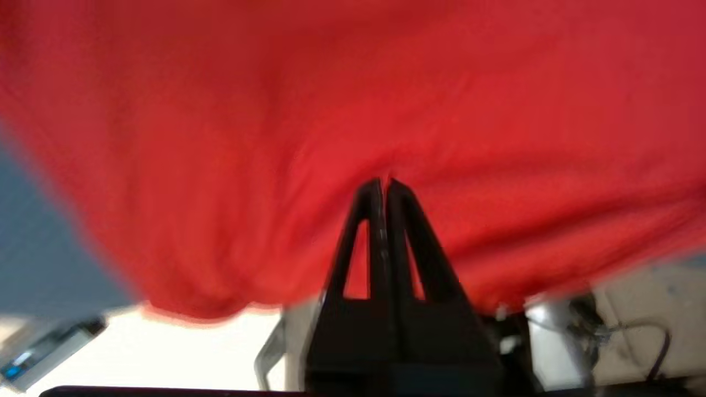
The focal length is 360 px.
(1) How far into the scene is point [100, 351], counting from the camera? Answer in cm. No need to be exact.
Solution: 80 cm
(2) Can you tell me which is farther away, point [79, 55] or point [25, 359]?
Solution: point [25, 359]
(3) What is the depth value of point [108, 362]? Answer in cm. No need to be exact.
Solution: 79 cm
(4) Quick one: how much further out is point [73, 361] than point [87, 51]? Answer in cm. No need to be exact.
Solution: 65 cm
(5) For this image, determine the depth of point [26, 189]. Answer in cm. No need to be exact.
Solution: 18 cm
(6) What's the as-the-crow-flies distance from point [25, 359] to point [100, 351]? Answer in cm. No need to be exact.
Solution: 15 cm
